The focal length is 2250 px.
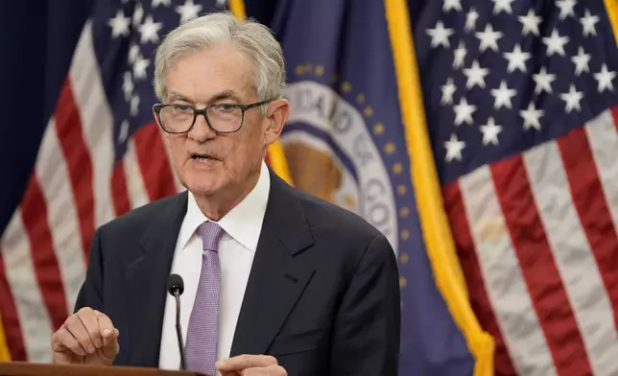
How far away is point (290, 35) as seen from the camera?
8.27 meters

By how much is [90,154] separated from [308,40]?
1.05 metres

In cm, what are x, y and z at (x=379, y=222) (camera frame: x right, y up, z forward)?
(25, -12, 799)

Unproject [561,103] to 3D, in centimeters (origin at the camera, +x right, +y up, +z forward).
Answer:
(88, 30, 788)

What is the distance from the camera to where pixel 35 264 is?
868 cm

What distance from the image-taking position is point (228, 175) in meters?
4.55

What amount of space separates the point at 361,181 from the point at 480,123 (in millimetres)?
483

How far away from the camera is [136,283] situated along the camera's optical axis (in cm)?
475

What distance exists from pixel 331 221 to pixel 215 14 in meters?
0.50

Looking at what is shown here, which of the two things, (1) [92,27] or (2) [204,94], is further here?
(1) [92,27]

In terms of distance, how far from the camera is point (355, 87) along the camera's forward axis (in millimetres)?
8187

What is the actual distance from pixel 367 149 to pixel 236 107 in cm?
360

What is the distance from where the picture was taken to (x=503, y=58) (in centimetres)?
791

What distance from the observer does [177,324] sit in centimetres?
413

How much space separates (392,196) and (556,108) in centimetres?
66

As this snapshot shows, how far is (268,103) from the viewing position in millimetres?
4676

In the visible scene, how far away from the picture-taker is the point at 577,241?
7.74m

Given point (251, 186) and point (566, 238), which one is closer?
point (251, 186)

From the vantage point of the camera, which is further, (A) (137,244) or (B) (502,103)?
(B) (502,103)

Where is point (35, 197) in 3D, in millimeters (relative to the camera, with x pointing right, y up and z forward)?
(-1062, -35, 8734)

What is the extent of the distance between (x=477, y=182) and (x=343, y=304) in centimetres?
344
